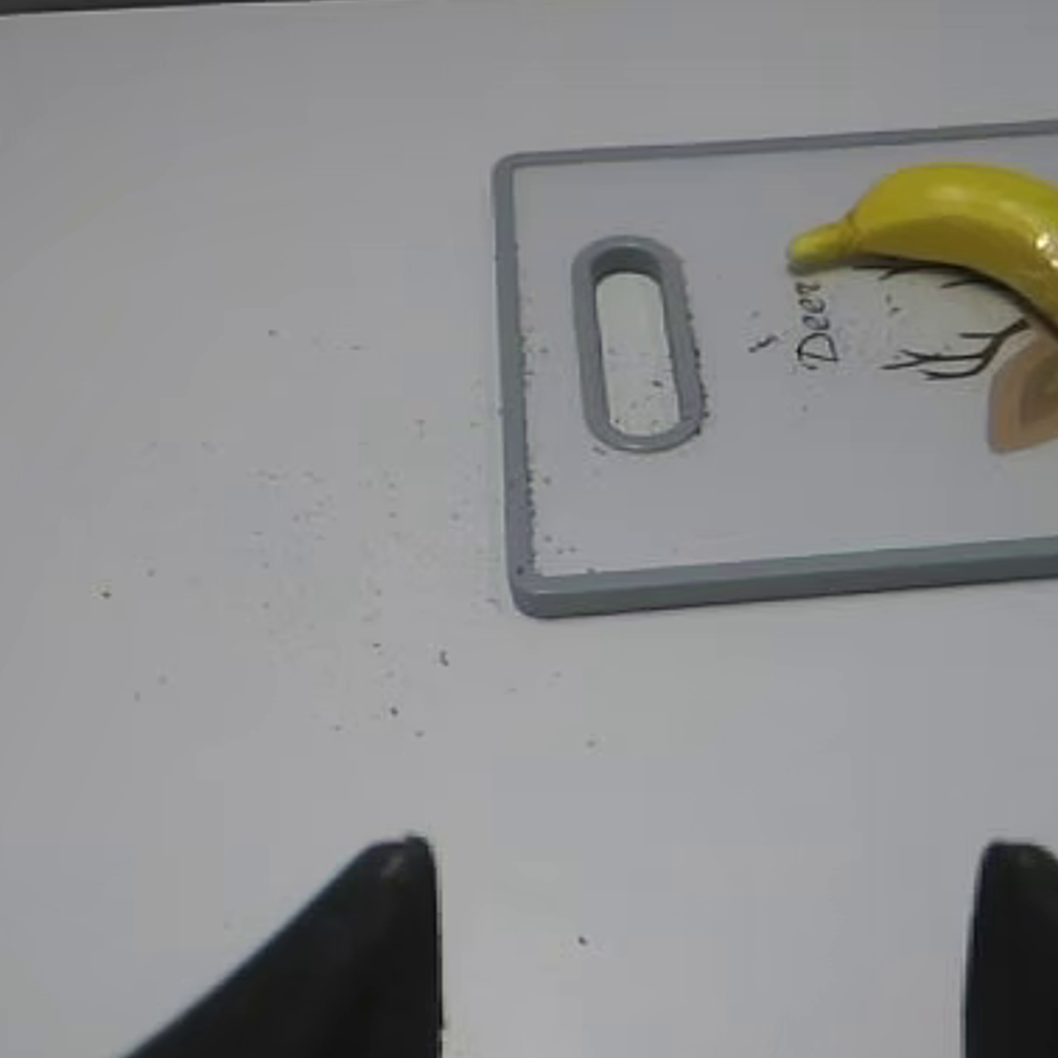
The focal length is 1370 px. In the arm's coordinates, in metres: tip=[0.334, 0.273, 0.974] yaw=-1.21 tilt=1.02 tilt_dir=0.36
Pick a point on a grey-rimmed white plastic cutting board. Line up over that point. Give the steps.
Grey-rimmed white plastic cutting board: pixel (953, 549)
Where the gripper would land: below the image
Offset right in the image ≈ 0.080 m
Offset up in the image ≈ 0.223 m
Image right, in the arm's axes = (cos(yaw), sin(yaw)) = (cos(-1.21), sin(-1.21)) = (0.353, -0.936)
Image up, in the arm's axes = (-sin(yaw), cos(yaw)) = (0.936, 0.353)
Move = offset right × image right + offset up × image up = 0.080 × (0.353, -0.936) + 0.223 × (0.936, 0.353) = (0.237, 0.004) m
Goal = tip + move = (0.334, 0.273) + (0.237, 0.004) = (0.571, 0.277) m
Distance to move = √(0.237² + 0.004²) = 0.237 m
Lined up before moving (within 0.02 m)? 0.237 ≥ 0.02, so no
